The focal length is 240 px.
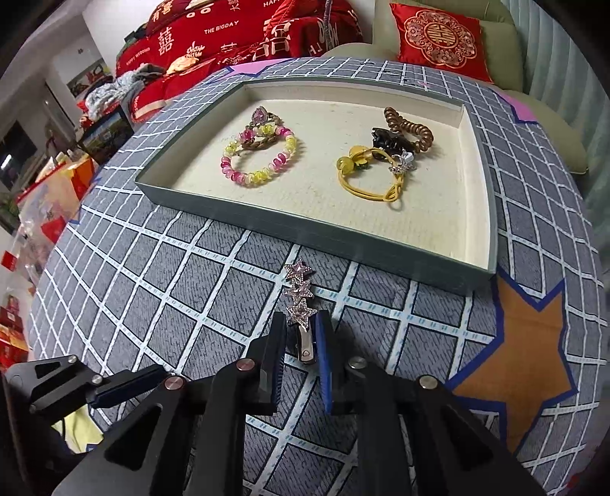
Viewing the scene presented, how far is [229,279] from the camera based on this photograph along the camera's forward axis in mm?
152

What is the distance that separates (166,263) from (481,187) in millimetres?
249

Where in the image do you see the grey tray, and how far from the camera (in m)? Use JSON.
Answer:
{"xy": [342, 237], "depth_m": 0.120}

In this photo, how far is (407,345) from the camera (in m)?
0.115

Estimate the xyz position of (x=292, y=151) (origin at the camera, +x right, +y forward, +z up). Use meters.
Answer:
(-0.005, 0.188, 0.095)

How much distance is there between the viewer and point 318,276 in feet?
0.467

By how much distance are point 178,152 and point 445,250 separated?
0.270 meters

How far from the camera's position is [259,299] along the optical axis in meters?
0.143

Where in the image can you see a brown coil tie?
(412,130)

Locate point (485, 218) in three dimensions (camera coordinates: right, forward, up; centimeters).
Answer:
(11.8, 11.1, 2.7)

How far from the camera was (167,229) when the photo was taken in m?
0.184

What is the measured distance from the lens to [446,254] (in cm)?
13.3

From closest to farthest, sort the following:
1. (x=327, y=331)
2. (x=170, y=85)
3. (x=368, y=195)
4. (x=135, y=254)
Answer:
1. (x=327, y=331)
2. (x=368, y=195)
3. (x=135, y=254)
4. (x=170, y=85)

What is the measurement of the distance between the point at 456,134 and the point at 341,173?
0.159m

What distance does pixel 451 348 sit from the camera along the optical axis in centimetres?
10.8

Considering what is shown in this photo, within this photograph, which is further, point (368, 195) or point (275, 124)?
point (275, 124)

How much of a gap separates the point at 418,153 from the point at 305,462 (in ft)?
0.809

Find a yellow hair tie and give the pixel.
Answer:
(365,182)

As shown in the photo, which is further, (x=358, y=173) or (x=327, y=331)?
(x=358, y=173)

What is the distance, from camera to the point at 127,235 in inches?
7.83

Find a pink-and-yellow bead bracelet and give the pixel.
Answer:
[263,160]
